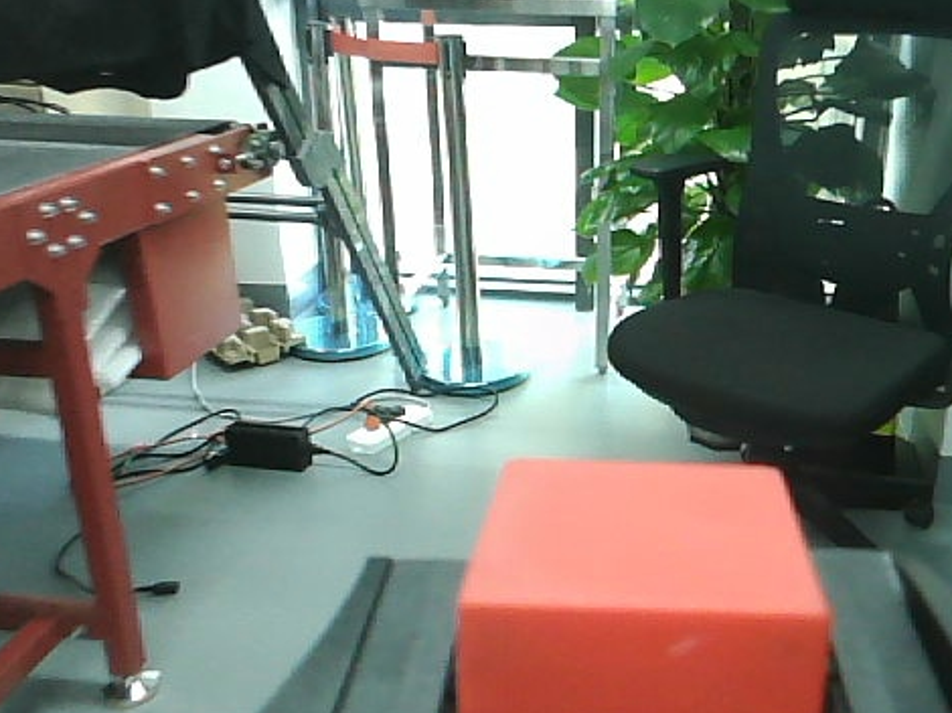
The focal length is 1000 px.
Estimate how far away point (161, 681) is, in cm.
156.9
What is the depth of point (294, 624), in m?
1.69
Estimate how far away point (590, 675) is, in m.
0.08
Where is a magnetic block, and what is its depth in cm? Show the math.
Location: (641, 659)
Opposite edges: (456, 663), (827, 663)
Span in pixels = 827 − 456 = 371 px
Actual span ≈ 3.0 cm
Distance from the camera = focal length × actual span ÷ span in pixels = 1000 × 3.0 ÷ 371 = 8.1 cm
